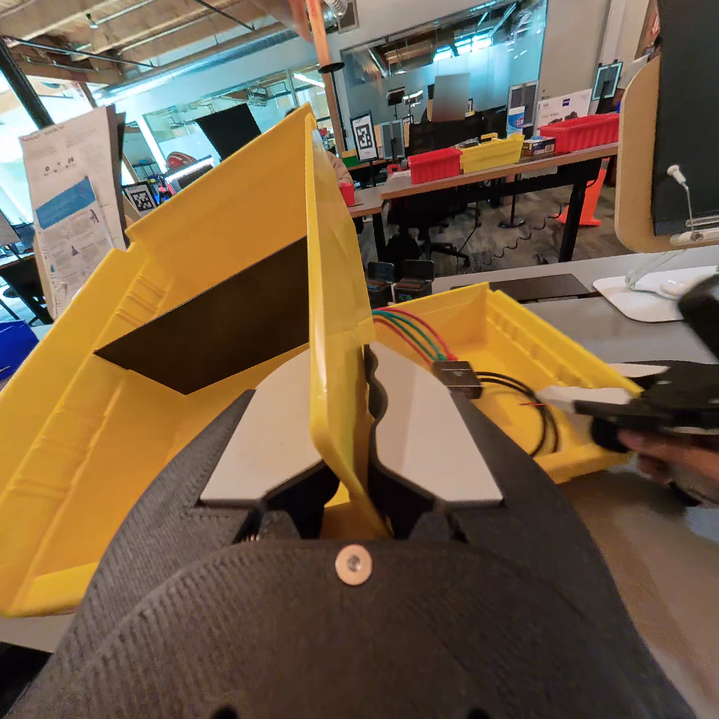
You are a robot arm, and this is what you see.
How much distance separates the camera from the point at (39, 303)? ~3.026 m.
Could you estimate how far the point at (85, 361) is from the camera? ~0.212 m.
Can you measure the point at (85, 361) to the point at (591, 233)? ~3.394 m.
How much distance lies between the point at (388, 321) and the point at (691, 407), point to point? ~0.341 m.
Can you see whether the point at (591, 233) or the point at (691, 407) is farther from the camera? The point at (591, 233).
depth from camera for the point at (377, 471) ~0.071 m.
